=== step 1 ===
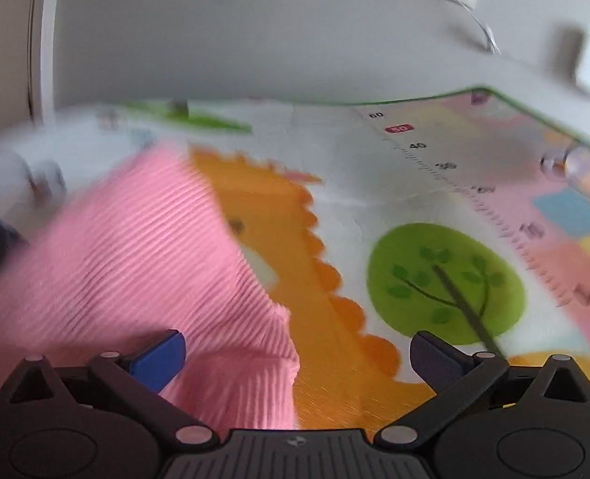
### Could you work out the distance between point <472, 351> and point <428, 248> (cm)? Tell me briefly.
Straight-line distance, point <472, 351> to point <428, 248>: 11.9 cm.

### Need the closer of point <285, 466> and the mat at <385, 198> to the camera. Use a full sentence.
Weighing point <285, 466> against the mat at <385, 198> for camera distance, the nearer is point <285, 466>.

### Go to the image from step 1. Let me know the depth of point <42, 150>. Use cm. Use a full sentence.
Looking through the camera, point <42, 150> is about 32.1 cm away.

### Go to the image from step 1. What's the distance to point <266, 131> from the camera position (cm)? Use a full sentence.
The distance from the camera to point <266, 131> is 58.8 cm.

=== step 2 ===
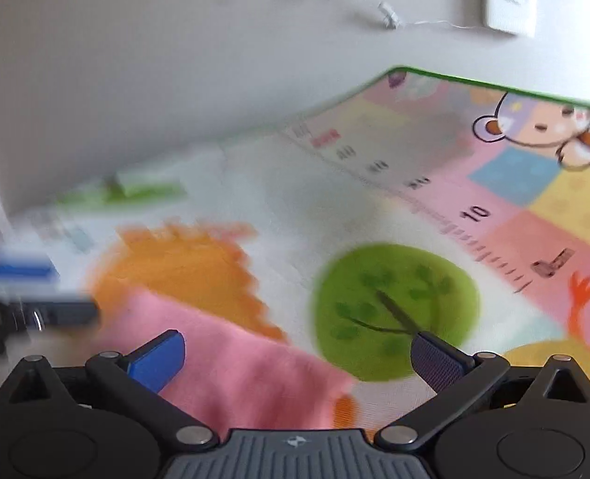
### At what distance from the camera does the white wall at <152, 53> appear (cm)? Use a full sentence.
The camera depth at the white wall at <152, 53> is 75.3 cm.

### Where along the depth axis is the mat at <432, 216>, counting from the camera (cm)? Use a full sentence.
From where the picture was taken, the mat at <432, 216> is about 34.1 cm away.

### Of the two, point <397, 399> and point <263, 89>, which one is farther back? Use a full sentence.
Between point <263, 89> and point <397, 399>, the one that lies farther from the camera is point <263, 89>.

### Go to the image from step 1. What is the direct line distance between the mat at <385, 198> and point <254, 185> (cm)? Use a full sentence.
As the crow flies, the mat at <385, 198> to point <254, 185> is 14.8 cm.

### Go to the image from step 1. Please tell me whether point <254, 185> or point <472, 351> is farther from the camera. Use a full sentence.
Measured from the camera, the farther of point <254, 185> and point <472, 351> is point <254, 185>.

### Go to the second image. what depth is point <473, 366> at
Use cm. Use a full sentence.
The z-distance from the camera to point <473, 366> is 8.4 cm.

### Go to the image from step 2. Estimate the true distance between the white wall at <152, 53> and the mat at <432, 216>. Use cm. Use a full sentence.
The segment joining the white wall at <152, 53> and the mat at <432, 216> has a length of 80.4 cm.

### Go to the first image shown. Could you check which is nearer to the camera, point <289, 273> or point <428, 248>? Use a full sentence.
Between point <289, 273> and point <428, 248>, the one more in the foreground is point <289, 273>.

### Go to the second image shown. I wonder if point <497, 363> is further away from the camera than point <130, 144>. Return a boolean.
false

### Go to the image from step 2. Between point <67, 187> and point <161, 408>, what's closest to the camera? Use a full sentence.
Weighing point <67, 187> against point <161, 408> for camera distance, the nearer is point <161, 408>.

